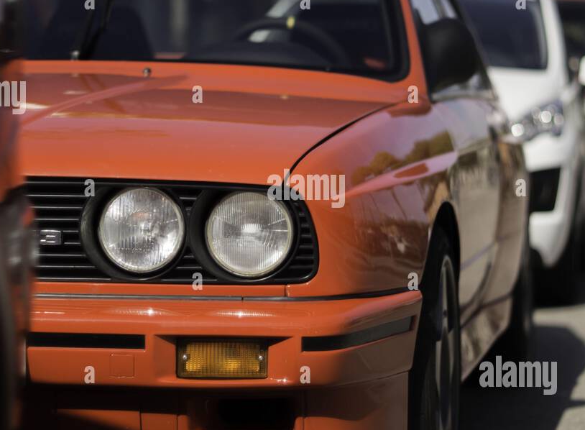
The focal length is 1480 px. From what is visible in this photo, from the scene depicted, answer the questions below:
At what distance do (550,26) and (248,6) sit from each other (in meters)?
5.12

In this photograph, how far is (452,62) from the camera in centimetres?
473

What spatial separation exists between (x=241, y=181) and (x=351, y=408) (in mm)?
576

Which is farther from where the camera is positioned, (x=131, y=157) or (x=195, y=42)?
(x=195, y=42)

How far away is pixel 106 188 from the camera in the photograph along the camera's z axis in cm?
345

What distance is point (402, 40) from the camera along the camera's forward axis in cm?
475

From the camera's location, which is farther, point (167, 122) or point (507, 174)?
point (507, 174)

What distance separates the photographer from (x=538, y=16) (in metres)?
10.1

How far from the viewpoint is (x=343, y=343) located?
333 centimetres

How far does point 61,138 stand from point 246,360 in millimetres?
715

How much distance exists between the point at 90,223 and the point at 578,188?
6.52 m

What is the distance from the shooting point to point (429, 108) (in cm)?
447

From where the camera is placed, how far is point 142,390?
132 inches

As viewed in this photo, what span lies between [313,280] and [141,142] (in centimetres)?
53

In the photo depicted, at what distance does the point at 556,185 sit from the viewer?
8.89 metres

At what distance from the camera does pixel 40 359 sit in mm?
3328

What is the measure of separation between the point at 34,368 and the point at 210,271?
45 centimetres

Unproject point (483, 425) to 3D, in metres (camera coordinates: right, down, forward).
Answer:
(0.75, 0.82, 5.79)

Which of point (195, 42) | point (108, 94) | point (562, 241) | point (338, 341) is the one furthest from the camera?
point (562, 241)

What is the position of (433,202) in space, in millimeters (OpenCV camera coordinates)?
(373, -33, 3932)

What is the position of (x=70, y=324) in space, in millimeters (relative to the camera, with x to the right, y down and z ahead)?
(-499, 246, 3328)

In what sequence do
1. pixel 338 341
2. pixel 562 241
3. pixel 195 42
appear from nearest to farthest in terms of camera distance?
1. pixel 338 341
2. pixel 195 42
3. pixel 562 241
